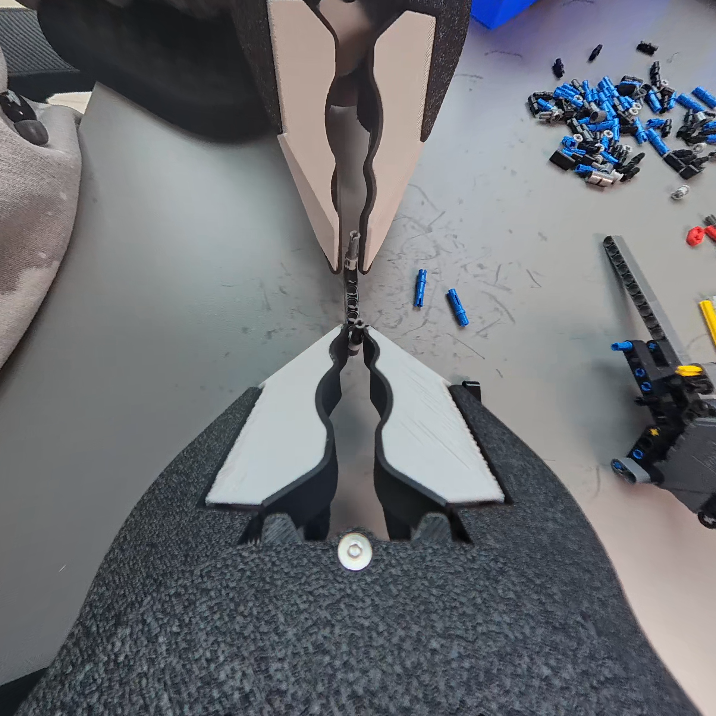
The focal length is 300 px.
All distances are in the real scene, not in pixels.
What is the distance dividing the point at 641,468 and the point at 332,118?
11.55 inches

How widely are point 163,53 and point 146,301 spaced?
0.17m

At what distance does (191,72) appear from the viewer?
0.635 feet

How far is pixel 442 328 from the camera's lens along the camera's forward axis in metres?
0.18

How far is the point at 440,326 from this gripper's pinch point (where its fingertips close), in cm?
5.9

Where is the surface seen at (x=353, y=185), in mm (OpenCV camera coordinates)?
(-3, -118, 205)

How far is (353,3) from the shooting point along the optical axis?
128 millimetres

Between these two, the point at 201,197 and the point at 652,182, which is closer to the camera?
the point at 201,197

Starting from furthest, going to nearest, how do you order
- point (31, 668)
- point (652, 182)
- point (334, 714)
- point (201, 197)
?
1. point (652, 182)
2. point (201, 197)
3. point (31, 668)
4. point (334, 714)

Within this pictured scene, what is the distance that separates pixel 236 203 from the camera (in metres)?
0.19

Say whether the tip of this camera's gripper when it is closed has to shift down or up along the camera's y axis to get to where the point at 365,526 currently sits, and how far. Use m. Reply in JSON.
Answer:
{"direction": "down", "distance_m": 0.098}

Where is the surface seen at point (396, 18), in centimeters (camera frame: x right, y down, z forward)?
(1.5, -13.3, 11.7)

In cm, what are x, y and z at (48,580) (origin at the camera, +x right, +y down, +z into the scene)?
(-13.4, 9.6, 13.0)

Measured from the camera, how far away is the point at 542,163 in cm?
22.7

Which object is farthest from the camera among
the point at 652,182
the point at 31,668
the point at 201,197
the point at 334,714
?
the point at 652,182

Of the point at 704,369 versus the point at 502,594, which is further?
the point at 704,369

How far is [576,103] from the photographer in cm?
24.1

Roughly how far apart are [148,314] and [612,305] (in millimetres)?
285

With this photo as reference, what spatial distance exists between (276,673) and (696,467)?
0.654 feet

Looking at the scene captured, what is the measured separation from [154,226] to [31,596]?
190mm

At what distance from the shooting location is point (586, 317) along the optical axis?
0.19 metres

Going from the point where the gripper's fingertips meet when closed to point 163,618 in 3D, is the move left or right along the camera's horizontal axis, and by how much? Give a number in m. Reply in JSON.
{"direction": "left", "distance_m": 0.028}

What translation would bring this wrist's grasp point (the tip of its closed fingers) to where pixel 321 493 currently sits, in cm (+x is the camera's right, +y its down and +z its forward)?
(-0.9, 4.7, -8.1)

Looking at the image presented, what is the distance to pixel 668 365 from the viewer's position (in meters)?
0.17

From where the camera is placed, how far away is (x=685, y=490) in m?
0.15

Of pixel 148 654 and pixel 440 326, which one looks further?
pixel 440 326

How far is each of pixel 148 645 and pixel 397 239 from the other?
0.20 m
